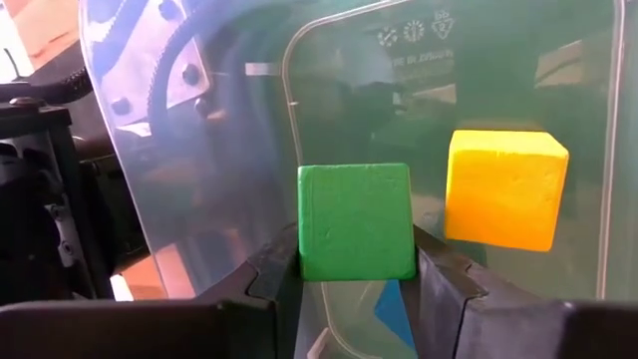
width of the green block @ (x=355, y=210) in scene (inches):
1.1
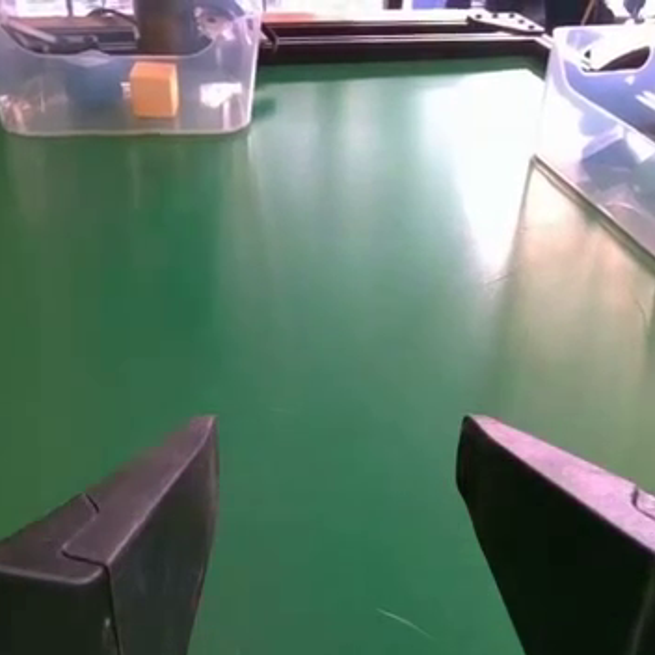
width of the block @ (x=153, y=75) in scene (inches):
1.3
